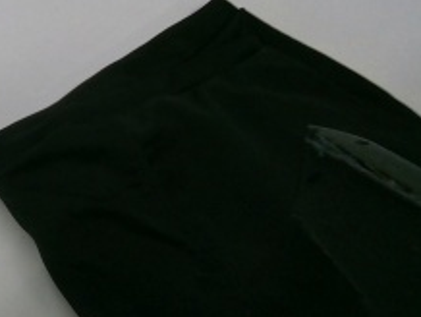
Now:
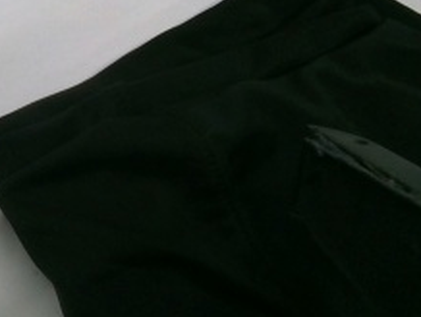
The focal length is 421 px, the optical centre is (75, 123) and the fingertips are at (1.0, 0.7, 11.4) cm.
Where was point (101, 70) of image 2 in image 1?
[64, 95]
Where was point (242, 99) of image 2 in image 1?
[155, 109]
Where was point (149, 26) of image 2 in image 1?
[100, 60]
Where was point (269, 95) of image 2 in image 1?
[180, 105]
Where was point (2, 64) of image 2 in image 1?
out of view
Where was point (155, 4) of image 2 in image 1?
[104, 43]
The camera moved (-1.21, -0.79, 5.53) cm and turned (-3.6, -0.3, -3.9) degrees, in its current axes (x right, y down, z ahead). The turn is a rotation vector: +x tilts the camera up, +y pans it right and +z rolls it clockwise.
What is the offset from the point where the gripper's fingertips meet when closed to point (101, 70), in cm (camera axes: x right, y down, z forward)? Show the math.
In image 1: (64, 95)
Lens distortion: small
With the camera's turn undone = (64, 95) rotated by (3.6, 0.3, 3.9) degrees = (69, 68)
Shift in x = 69 - 101 = -32 px
Pixels from centre = 69 - 75 = -6 px
Depth = (focal length * move right - pixels from centre * move ahead) / shift = (421 * (-1.21) - (-6) * 5.53) / (-32) = (-509.41 - (-33.18)) / (-32) = -476.23 / (-32) = 14.9 cm
Right of the camera = (x - centre x) * depth / focal length = (101 - 75) * 14.9 / 421 = 0.9 cm
Down from the camera = (y - centre y) * depth / focal length = (70 - 123) * 14.9 / 421 = -1.9 cm
From the fingertips = (right, down, depth) - fingertips = (0.9, -1.9, 14.9) - (1.0, 0.7, 11.4) = (-0.1, -2.6, 3.5) cm
Would the fingertips close on that exact spot? no
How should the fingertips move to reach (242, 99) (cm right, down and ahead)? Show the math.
In image 1: (155, 109)
Lens distortion: small
With the camera's turn undone = (155, 109) rotated by (3.6, 0.3, 3.9) degrees = (159, 88)
Shift in x = 159 - 242 = -83 px
Pixels from centre = 159 - 75 = 84 px
Depth = (focal length * move right - pixels from centre * move ahead) / shift = (421 * (-1.21) - 84 * 5.53) / (-83) = (-509.41 - 464.52) / (-83) = -973.93 / (-83) = 11.7 cm
Right of the camera = (x - centre x) * depth / focal length = (242 - 75) * 11.7 / 421 = 4.6 cm
Down from the camera = (y - centre y) * depth / focal length = (99 - 123) * 11.7 / 421 = -0.7 cm
From the fingertips = (right, down, depth) - fingertips = (4.6, -0.7, 11.7) - (1.0, 0.7, 11.4) = (3.6, -1.4, 0.3) cm
Would the fingertips close on that exact spot? maybe
